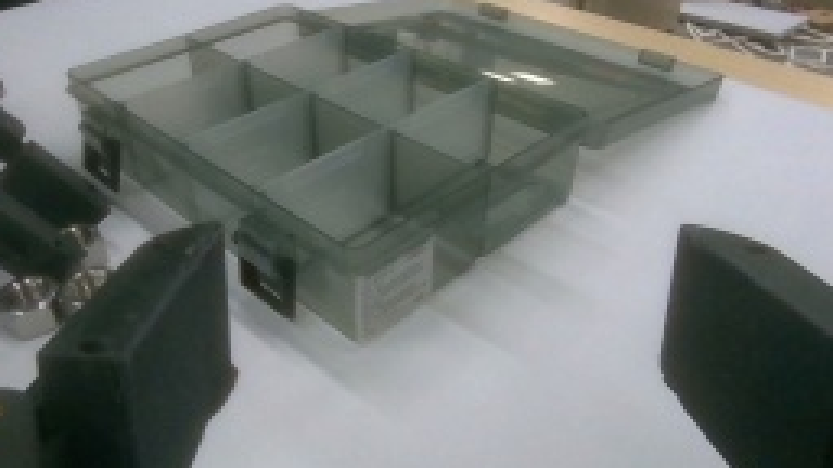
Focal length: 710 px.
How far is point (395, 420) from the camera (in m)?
0.211
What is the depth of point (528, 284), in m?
0.260
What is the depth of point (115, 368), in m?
0.065
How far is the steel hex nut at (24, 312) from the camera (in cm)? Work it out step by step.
Physical size ≈ 2.1 cm
Endpoints: (24, 277), (24, 339)
Size in pixels = 339 - 277 = 62 px
Distance from the camera = focal length · physical size / size in pixels = 710 · 2.1 / 62 = 24.0 cm
